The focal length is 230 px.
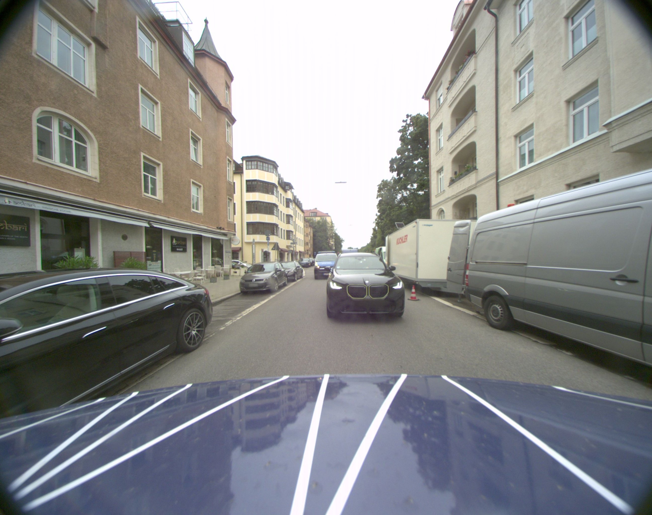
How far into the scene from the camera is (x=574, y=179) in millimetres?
9460

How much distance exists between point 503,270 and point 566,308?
1.39m

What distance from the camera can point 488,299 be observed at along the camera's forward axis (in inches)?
202

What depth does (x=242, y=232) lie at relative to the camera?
3498 cm

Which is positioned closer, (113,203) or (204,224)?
(113,203)

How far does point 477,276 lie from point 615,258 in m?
2.76

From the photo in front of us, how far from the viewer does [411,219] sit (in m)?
35.6

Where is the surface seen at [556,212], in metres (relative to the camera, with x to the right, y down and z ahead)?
(3.69, -0.76, 3.69)

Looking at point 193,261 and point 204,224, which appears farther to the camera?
point 204,224

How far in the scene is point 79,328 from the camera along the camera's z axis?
2.56 m

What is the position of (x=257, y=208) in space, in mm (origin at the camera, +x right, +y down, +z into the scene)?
(-12250, -9114, 40128)

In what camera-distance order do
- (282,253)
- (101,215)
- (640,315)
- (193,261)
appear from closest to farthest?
1. (640,315)
2. (101,215)
3. (193,261)
4. (282,253)

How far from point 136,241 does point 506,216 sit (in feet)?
46.9

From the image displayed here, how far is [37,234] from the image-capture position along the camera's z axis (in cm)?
730

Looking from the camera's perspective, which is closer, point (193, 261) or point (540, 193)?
point (540, 193)

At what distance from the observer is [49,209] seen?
7413 millimetres

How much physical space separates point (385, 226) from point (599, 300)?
115ft

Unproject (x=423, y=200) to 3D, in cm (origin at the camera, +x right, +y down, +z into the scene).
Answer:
(1414, -878, 3376)

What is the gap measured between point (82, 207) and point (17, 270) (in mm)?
2900

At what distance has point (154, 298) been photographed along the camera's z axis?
11.4 feet

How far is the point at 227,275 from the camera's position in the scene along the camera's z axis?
53.6 feet

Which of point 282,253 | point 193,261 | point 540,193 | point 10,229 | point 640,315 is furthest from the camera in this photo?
point 282,253

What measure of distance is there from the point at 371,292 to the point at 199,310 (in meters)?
3.56
